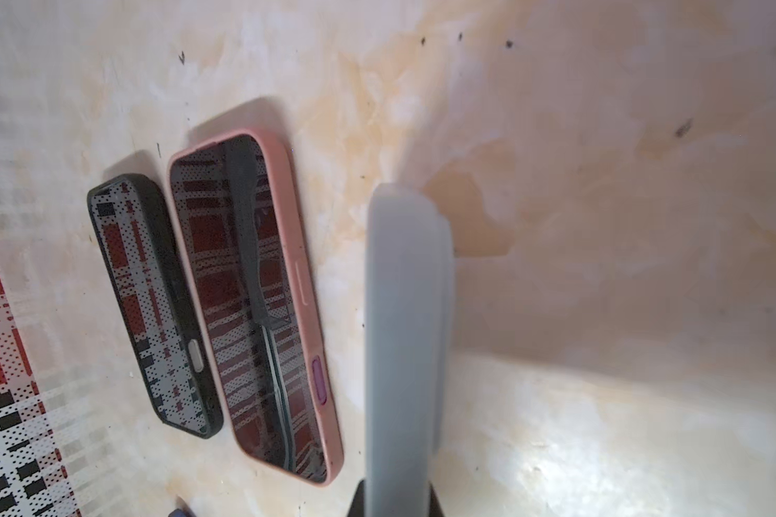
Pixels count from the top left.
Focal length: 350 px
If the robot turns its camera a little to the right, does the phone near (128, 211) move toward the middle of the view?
No.

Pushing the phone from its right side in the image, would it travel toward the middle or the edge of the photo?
The edge.

